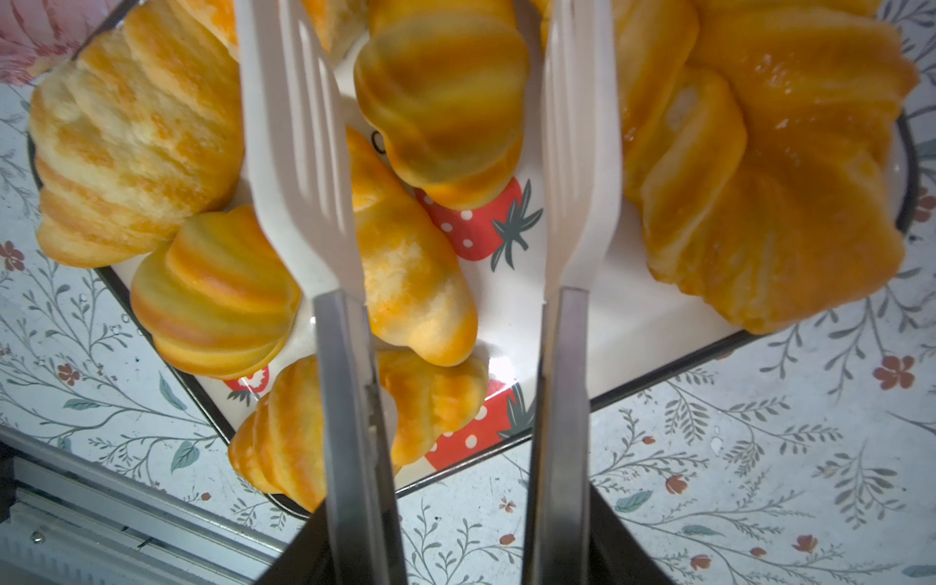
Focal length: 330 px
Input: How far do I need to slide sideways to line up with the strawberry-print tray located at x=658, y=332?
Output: 10 cm to the right
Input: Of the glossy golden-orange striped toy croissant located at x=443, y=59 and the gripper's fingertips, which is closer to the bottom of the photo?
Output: the gripper's fingertips
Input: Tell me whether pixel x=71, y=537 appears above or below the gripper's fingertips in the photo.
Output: below
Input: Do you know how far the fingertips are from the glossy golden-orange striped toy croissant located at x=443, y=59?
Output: 12 cm
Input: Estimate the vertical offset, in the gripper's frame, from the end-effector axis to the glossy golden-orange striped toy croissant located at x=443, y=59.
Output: 10 cm up
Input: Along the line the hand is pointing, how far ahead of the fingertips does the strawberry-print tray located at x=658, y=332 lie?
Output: 7 cm
